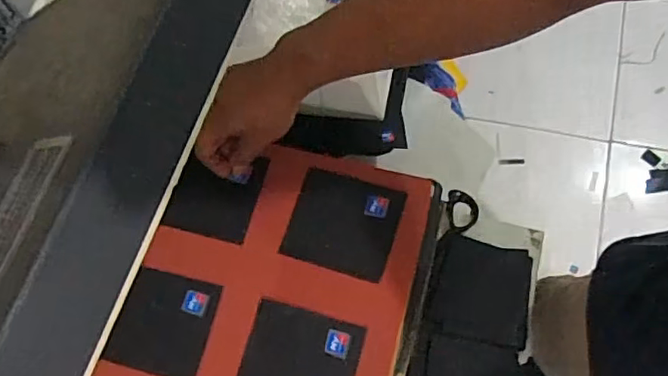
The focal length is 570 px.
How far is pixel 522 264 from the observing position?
643mm

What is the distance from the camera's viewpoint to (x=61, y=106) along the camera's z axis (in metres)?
0.29

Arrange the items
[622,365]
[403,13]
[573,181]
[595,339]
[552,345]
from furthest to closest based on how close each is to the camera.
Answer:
[573,181]
[552,345]
[595,339]
[622,365]
[403,13]

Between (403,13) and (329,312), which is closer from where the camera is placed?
(403,13)

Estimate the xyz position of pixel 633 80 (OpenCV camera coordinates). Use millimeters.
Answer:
(680, -244, 1285)

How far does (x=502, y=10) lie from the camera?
14.44 inches

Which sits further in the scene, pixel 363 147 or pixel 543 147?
pixel 543 147

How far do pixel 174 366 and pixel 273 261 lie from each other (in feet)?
0.41

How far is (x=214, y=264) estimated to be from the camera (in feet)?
1.77

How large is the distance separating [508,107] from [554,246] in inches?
13.13

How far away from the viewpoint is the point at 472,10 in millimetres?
370

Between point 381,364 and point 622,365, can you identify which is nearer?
point 622,365

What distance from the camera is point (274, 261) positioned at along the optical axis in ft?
1.75

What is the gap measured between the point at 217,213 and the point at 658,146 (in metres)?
1.12

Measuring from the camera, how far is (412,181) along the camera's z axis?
0.55 meters

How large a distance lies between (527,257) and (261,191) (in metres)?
0.31

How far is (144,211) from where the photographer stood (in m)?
0.24

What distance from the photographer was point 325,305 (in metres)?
0.51

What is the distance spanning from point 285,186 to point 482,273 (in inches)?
9.90

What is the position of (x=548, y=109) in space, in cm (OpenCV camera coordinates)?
(49.7, -18.2, 131.3)

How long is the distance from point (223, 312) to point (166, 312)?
5.1 cm

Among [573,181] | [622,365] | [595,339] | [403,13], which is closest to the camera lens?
[403,13]

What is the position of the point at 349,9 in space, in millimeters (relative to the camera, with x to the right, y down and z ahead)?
(11, -132, 422)
